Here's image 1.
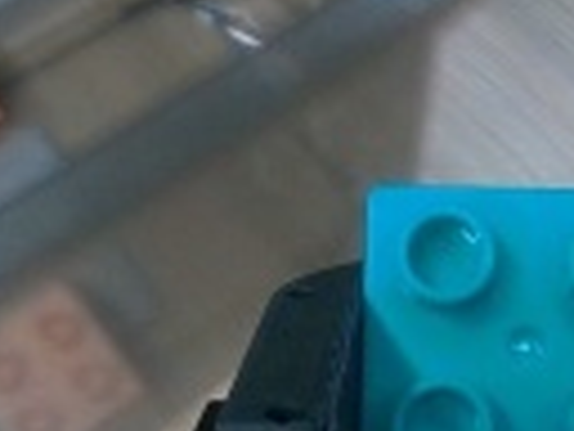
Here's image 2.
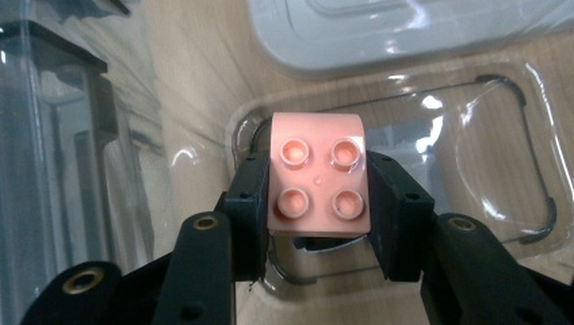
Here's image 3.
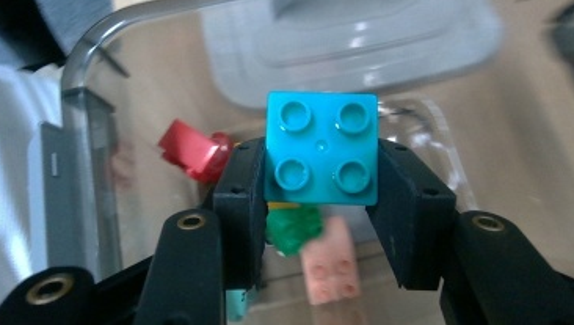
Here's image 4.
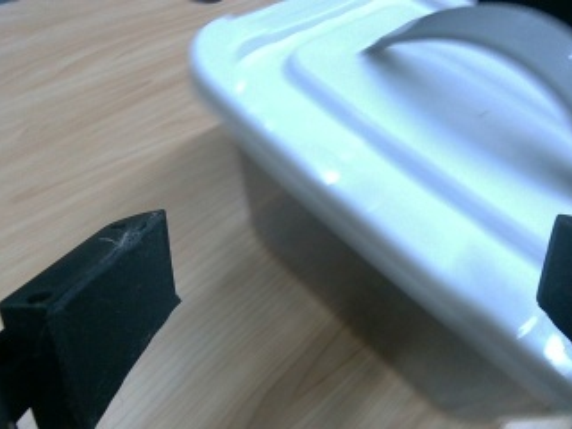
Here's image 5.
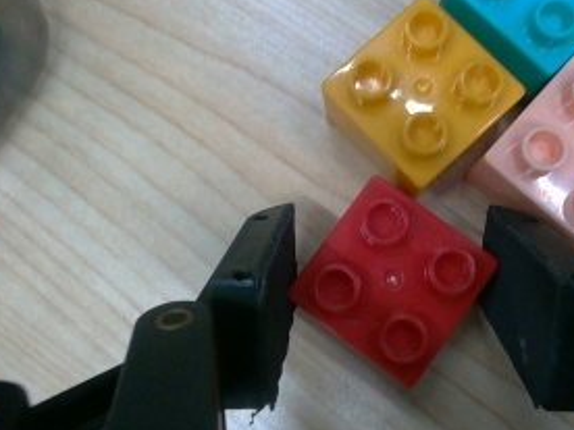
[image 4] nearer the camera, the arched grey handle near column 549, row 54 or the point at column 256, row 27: arched grey handle near column 549, row 54
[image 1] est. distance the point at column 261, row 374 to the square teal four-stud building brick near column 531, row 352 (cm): 3
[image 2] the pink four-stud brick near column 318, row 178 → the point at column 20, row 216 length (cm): 8
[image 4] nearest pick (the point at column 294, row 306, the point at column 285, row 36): point at column 285, row 36
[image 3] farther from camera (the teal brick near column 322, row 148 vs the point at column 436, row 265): teal brick near column 322, row 148
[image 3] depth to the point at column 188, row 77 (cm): 27
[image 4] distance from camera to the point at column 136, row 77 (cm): 37
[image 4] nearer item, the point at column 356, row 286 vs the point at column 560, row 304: point at column 560, row 304
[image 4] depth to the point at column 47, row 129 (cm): 32
